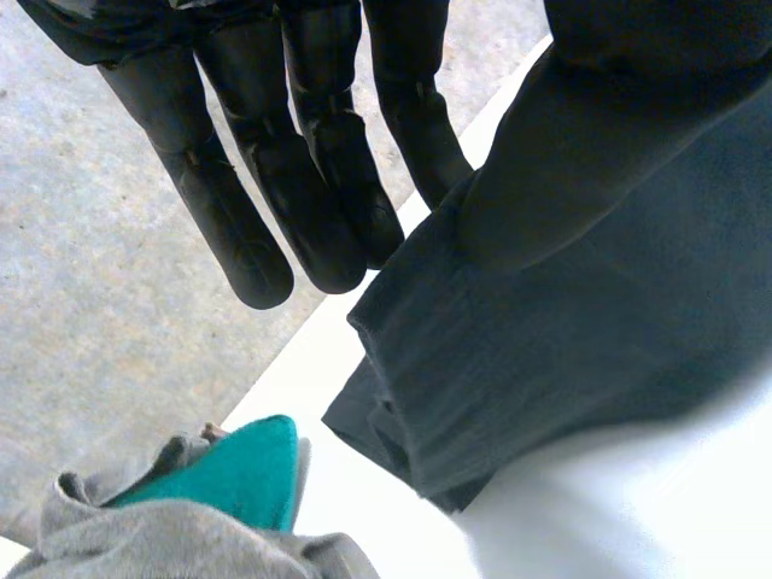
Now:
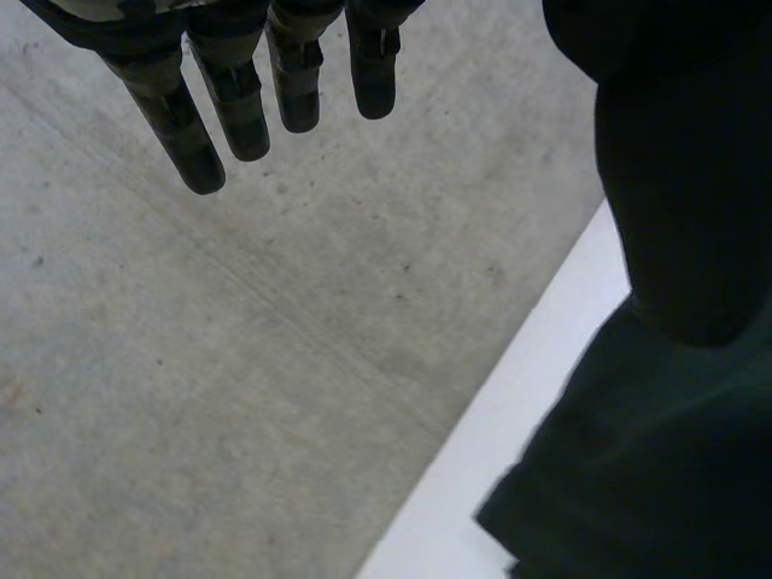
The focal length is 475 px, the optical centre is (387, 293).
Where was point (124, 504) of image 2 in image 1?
[101, 304]
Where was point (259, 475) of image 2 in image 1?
[206, 291]
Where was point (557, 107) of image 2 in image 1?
[464, 20]
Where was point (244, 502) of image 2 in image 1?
[194, 308]
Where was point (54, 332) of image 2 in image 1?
[27, 161]
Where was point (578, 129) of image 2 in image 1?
[476, 43]
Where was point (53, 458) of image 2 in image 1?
[39, 265]
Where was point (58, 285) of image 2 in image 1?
[25, 119]
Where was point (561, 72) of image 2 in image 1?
out of view
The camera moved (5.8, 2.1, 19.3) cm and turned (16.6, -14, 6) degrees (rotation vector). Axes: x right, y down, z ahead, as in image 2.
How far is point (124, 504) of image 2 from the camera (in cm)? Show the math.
In image 1: (101, 304)
Lens distortion: small
Without the rotation = (101, 304) rotated by (-16.6, 14, -6) degrees = (240, 461)
Disparity in x = 240 - 124 = 116 px
Pixels from centre = 240 - 387 = -147 px
Depth = (focal length * move right - pixels from centre * move ahead) / disparity = (475 * 5.8 - (-147) * 19.3) / 116 = (2755 - (-2837.1)) / 116 = 5592.1 / 116 = 48.2 cm
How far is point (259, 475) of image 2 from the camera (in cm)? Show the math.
In image 1: (206, 291)
Lens distortion: small
Without the rotation = (206, 291) rotated by (-16.6, 14, -6) degrees = (333, 442)
Disparity in x = 333 - 259 = 74 px
Pixels from centre = 333 - 387 = -54 px
Depth = (focal length * move right - pixels from centre * move ahead) / disparity = (475 * 5.8 - (-54) * 19.3) / 74 = (2755 - (-1042.2)) / 74 = 3797.2 / 74 = 51.3 cm
